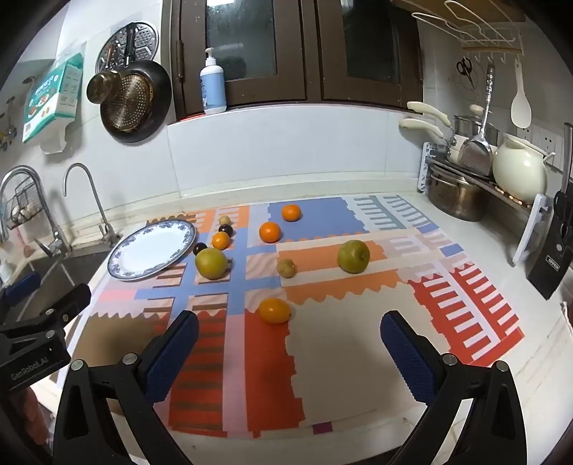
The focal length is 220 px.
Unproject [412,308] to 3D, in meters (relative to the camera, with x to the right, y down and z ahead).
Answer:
(0.166, 0.084, 0.259)

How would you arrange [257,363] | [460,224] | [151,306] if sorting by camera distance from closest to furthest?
[257,363], [151,306], [460,224]

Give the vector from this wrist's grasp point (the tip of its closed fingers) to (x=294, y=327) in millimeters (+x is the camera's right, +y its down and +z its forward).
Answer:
(5, 62, 125)

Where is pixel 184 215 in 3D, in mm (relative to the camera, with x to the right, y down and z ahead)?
(-280, -83, 536)

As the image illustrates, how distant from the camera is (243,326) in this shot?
0.846 ft

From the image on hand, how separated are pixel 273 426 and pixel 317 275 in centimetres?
22.2

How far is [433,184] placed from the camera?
1.675 ft

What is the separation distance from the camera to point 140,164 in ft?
1.54

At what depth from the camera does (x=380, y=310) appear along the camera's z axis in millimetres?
265

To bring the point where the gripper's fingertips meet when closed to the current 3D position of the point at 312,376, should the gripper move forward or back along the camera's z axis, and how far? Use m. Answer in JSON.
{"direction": "forward", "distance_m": 0.070}

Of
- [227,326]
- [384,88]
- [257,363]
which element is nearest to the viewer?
[257,363]

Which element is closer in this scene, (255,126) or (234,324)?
(234,324)

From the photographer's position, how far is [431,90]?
45.5 centimetres

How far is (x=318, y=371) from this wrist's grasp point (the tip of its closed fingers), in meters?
0.12

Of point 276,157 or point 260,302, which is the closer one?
point 260,302

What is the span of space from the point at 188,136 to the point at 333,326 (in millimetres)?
526

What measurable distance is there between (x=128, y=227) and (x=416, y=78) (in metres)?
1.01

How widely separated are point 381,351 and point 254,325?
0.512ft

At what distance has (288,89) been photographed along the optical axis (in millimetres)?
487

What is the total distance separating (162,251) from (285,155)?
0.37 m

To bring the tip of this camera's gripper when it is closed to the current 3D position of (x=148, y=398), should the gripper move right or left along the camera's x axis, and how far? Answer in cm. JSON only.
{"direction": "left", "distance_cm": 5.1}

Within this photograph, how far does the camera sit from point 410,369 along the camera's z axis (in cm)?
7.0

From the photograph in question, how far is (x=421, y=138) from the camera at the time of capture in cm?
52.9

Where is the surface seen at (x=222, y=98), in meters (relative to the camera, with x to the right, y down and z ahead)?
(-0.166, -0.365, 0.436)

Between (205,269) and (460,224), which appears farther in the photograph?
(460,224)

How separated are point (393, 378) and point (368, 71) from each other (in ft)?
2.37

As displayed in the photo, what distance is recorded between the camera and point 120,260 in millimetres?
376
